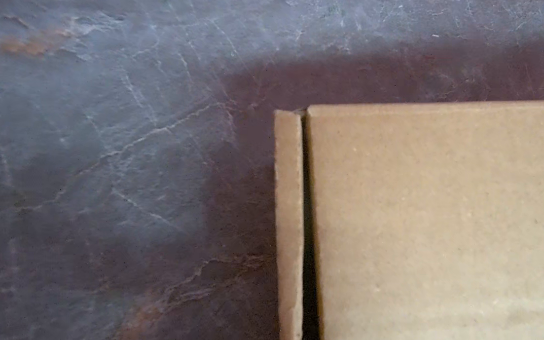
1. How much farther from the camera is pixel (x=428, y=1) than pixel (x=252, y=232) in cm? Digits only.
9.4
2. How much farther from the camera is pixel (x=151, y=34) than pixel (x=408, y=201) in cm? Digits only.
4.1
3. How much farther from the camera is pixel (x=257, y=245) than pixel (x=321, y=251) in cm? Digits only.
4.1
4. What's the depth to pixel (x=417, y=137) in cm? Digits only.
11.3
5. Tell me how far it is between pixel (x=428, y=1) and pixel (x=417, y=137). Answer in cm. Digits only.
16.7
